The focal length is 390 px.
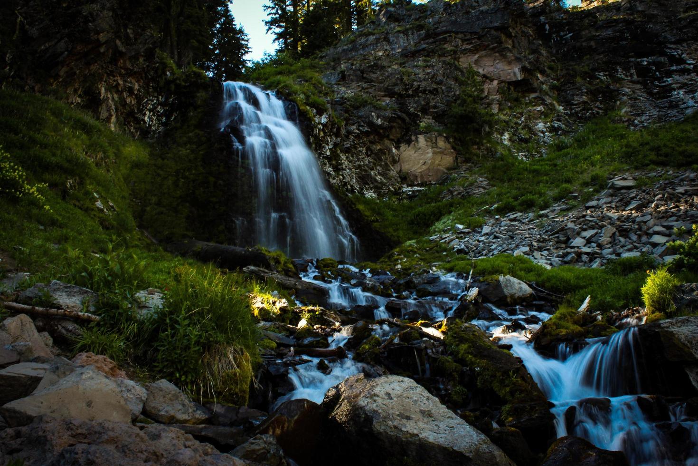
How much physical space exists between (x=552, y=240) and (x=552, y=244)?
0.25m

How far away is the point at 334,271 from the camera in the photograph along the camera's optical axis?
43.2ft

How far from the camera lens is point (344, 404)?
14.0 feet

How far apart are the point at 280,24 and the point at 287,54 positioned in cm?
751

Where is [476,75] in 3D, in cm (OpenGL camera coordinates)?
(943, 1159, -2867)

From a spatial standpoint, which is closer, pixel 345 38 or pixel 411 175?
pixel 411 175

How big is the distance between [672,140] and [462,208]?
9606 mm

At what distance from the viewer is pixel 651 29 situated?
3133cm

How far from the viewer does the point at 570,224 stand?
13789 millimetres

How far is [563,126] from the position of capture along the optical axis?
2656cm

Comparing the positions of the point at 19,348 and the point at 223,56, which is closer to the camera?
the point at 19,348

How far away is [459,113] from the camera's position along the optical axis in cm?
2472

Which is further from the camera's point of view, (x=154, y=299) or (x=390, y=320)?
(x=390, y=320)

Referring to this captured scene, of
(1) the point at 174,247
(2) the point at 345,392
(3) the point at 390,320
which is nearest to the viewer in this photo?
(2) the point at 345,392

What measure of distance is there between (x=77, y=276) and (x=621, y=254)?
12.8 meters

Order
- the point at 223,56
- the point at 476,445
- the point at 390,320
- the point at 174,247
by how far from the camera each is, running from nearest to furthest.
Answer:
the point at 476,445
the point at 390,320
the point at 174,247
the point at 223,56

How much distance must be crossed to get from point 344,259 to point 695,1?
3840 cm

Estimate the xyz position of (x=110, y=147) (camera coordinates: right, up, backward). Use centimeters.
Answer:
(-912, 328, -1488)

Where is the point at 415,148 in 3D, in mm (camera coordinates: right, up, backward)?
(4268, 5392, -24906)

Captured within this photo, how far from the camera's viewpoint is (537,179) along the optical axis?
2058 cm

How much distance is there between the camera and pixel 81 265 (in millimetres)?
5871

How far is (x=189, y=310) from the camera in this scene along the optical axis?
201 inches

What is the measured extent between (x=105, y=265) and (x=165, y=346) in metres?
1.91
